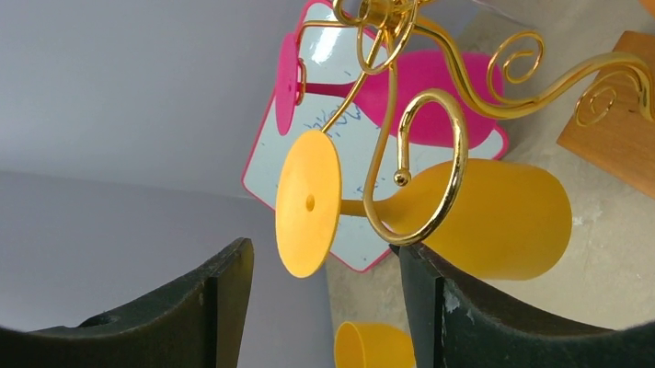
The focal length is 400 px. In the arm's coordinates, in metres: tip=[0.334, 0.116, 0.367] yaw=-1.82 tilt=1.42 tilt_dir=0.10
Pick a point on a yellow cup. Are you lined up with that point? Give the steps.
Yellow cup: at (373, 346)
Where the gripper would land if lowered vertically: right of the image
Offset right in the image ≈ -0.309 m
Offset up in the image ≈ -0.052 m
Image right, in the arm's axes = (cos(yaw), sin(yaw)) = (cos(-1.82), sin(-1.82)) = (-0.247, -0.969)
Image up, in the arm's axes = (-sin(yaw), cos(yaw)) = (0.969, -0.247)
Move = offset right * image right + offset up * image up = -0.309 * (-0.247, -0.969) + (-0.052) * (0.969, -0.247) = (0.026, 0.312) m
New position = tip + move = (0.334, 0.116) + (0.026, 0.312) = (0.360, 0.428) m
Distance to move = sqrt(0.026^2 + 0.312^2) = 0.313 m
Lined up (within 0.02 m)? 0.313 >= 0.02, so no
